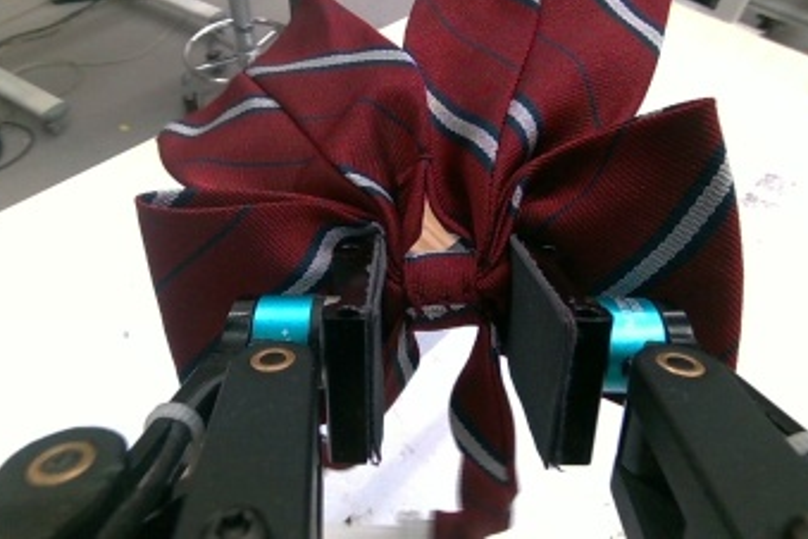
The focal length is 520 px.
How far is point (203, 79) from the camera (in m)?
1.442
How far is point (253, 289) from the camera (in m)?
0.091
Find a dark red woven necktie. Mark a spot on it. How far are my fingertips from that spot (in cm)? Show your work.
Where the fingertips would meet: at (437, 286), depth ~ 11.4 cm
Dark red woven necktie: at (475, 125), depth ~ 9.4 cm
Ahead = object depth - fingertip depth = 9.4 - 11.4 = -2.0 cm
Right of the fingertips ~ 0.5 cm
Down from the fingertips ~ -3.0 cm
Total distance = sqrt(ahead**2 + right**2 + down**2) = sqrt((-2.0)**2 + 0.5**2 + (-3.0)**2) = 3.6 cm
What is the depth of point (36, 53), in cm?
156.8
